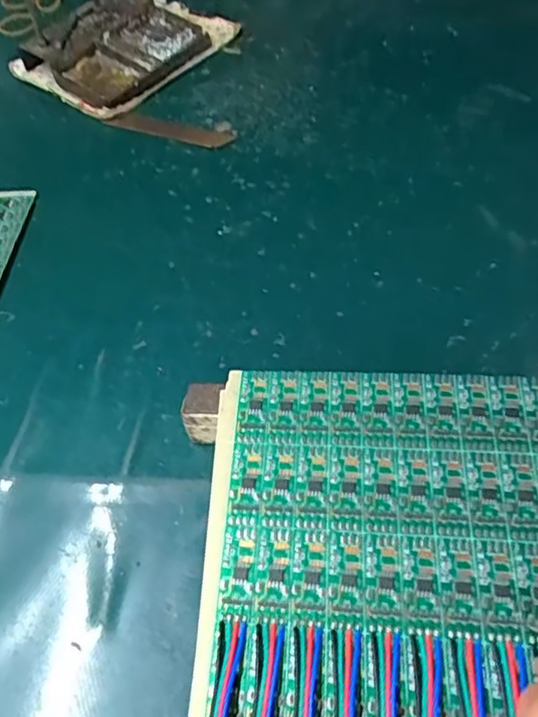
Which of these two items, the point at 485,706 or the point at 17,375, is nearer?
the point at 485,706

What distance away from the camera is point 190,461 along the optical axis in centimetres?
27.4

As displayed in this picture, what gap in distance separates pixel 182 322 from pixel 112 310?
0.043 metres

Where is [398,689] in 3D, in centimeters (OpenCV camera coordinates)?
(3.8, 9.9, 17.5)

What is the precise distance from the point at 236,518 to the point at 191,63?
393 millimetres

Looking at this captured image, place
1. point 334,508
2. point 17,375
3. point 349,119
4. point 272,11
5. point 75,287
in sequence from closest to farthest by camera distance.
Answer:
1. point 334,508
2. point 17,375
3. point 75,287
4. point 349,119
5. point 272,11

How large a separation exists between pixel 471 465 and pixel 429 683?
2.94 inches

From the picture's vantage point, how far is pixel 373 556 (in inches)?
7.79

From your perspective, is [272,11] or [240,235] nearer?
[240,235]

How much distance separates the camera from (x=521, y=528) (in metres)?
0.201

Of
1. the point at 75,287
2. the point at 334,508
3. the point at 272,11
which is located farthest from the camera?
the point at 272,11

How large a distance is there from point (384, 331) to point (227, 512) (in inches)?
5.77

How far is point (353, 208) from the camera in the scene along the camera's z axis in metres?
0.368

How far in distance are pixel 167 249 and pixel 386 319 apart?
0.449 feet

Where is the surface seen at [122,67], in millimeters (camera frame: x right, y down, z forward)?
(-112, -221, 457)

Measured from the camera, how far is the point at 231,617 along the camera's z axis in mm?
189

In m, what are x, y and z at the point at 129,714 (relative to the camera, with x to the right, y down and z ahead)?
(-0.052, 0.132, 0.213)

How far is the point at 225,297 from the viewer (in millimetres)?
333

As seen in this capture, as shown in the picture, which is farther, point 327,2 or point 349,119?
point 327,2

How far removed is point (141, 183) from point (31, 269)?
96 mm

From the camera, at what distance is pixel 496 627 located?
0.602 ft

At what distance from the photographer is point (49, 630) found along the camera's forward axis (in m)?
0.232

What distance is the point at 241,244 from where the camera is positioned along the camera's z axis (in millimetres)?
356
